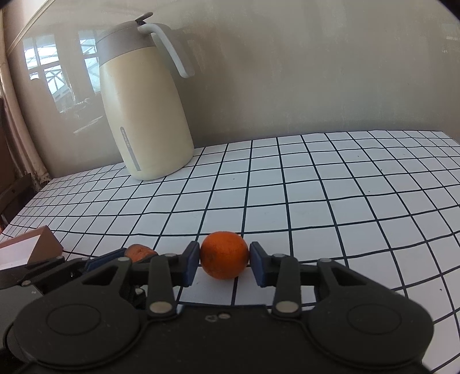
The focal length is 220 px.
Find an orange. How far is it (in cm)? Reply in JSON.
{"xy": [224, 253], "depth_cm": 13.1}
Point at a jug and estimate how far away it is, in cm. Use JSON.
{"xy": [143, 105], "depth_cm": 28.5}
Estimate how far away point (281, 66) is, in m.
0.333
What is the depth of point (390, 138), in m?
0.301
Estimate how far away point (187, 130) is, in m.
0.358
